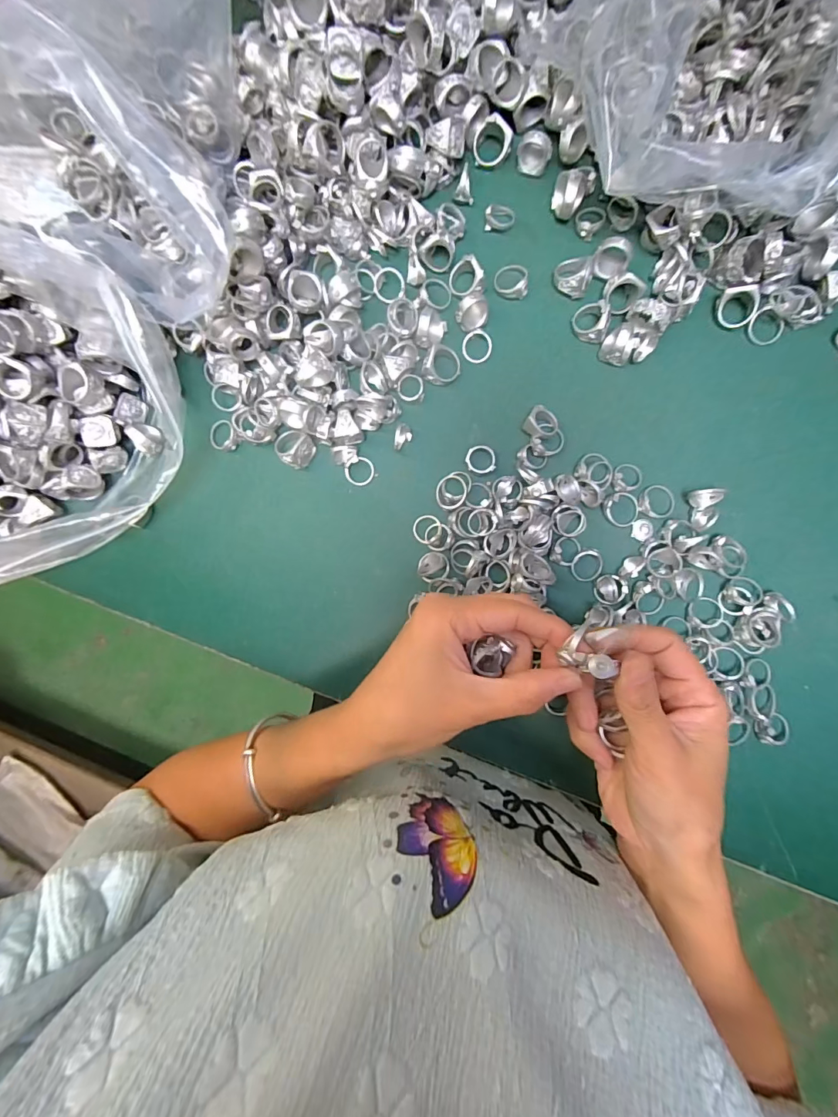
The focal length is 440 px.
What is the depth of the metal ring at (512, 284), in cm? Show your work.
Opposite edges: (512, 264), (512, 300)
True size: about 2.7 cm
Size in pixels = 300 - 264 = 36 px
Distance = focal length * true size / size in pixels = 440 * 2.7 / 36 = 33.0 cm
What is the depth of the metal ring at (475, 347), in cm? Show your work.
Opposite edges: (477, 329), (477, 365)
True size: about 2.7 cm
Size in pixels = 365 - 329 = 36 px
Distance = focal length * true size / size in pixels = 440 * 2.7 / 36 = 33.0 cm
